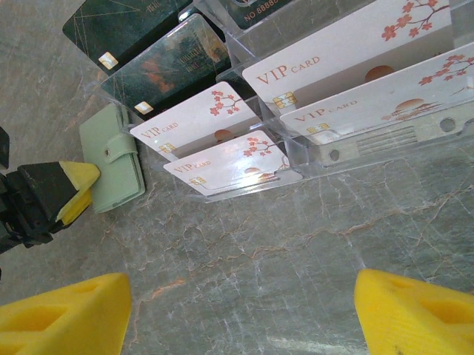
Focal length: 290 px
(1) Compared with the left side of the image, does the right side show more or less of the wallet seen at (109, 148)?
Solution: less
(2) To grab the wallet, should the gripper move toward the left or right side of the image?
Solution: left
(3) Relative to the wallet, does the pale card seen at (208, 120) belong to the foreground or the background of the shot?
Solution: the foreground
